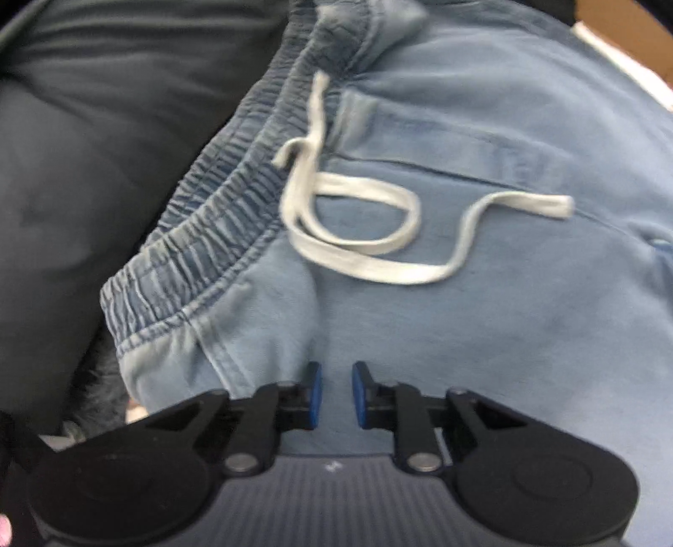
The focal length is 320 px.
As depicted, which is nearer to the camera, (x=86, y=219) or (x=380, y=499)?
(x=380, y=499)

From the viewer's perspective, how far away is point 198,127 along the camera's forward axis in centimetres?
17.9

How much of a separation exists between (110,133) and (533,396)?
28.4 cm

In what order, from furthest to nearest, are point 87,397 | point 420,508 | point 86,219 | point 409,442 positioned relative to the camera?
1. point 87,397
2. point 86,219
3. point 409,442
4. point 420,508

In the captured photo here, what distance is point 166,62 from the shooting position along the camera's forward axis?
0.464 feet

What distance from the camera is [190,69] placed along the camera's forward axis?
0.511 feet

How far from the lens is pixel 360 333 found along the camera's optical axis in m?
0.159

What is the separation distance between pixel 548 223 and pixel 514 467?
0.571 ft

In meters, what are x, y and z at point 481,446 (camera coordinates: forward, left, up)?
(0.058, -0.034, -0.039)

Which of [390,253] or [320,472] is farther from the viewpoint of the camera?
[390,253]

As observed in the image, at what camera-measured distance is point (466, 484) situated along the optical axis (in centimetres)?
4.7

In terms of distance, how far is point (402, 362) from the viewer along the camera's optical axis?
153mm

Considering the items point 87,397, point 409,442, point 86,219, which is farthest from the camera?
point 87,397

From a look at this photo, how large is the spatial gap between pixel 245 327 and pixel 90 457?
4.38 inches

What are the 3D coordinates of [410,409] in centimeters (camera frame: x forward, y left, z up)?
(8.2, -2.1, -3.9)

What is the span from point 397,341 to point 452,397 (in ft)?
0.230

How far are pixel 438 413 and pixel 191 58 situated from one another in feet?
0.769

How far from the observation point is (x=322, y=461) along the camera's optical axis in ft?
0.191

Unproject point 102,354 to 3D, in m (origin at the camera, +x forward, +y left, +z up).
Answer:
(0.166, 0.163, -0.053)

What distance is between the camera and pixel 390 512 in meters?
0.042

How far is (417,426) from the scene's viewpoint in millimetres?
72

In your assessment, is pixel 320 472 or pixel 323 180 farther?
pixel 323 180

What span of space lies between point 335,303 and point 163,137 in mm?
148
